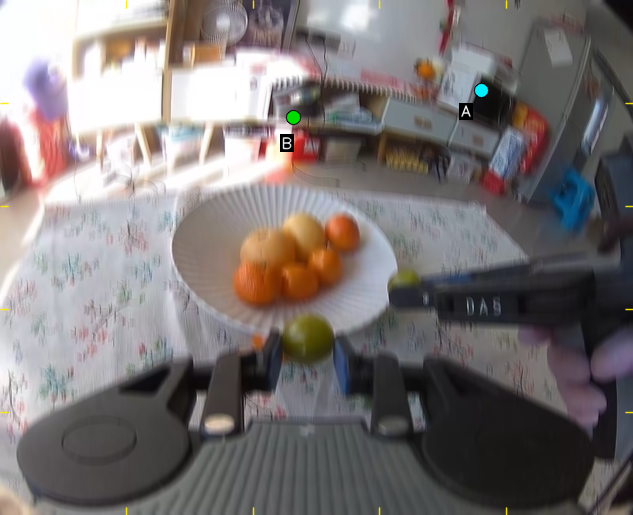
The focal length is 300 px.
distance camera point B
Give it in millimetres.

roughly 1069 mm

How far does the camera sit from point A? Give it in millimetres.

roughly 1145 mm

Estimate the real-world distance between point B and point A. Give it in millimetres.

roughly 1047 mm

